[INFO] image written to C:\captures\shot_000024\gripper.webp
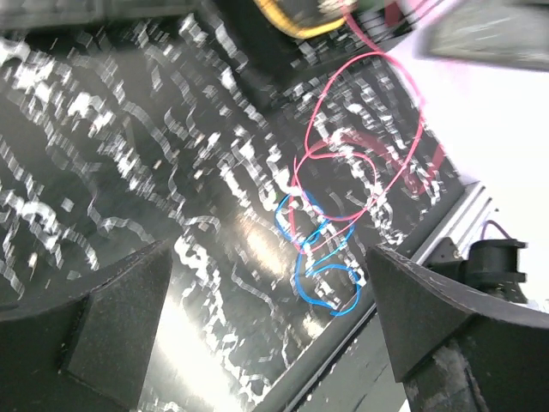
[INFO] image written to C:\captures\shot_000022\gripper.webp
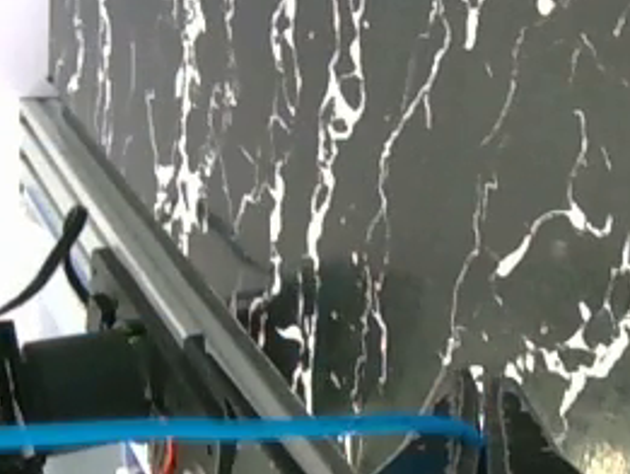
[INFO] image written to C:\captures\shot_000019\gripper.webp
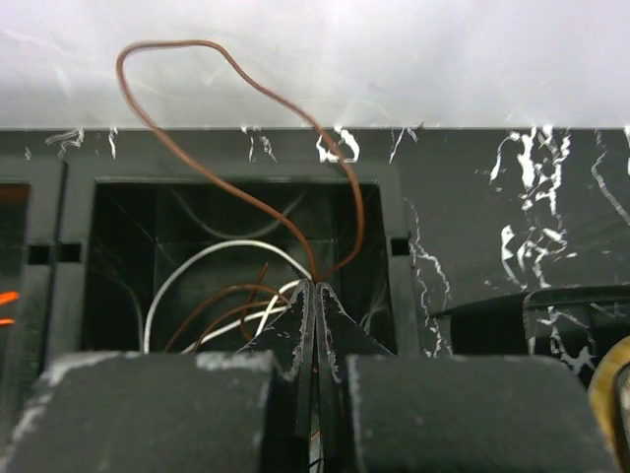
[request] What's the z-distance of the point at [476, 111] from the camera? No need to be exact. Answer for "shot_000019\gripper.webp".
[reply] About 24 cm
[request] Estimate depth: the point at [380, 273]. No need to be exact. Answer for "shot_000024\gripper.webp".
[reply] About 13 cm
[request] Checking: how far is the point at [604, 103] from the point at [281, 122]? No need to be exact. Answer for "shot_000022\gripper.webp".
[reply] About 18 cm
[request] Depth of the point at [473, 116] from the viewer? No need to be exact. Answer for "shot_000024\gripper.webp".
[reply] About 68 cm
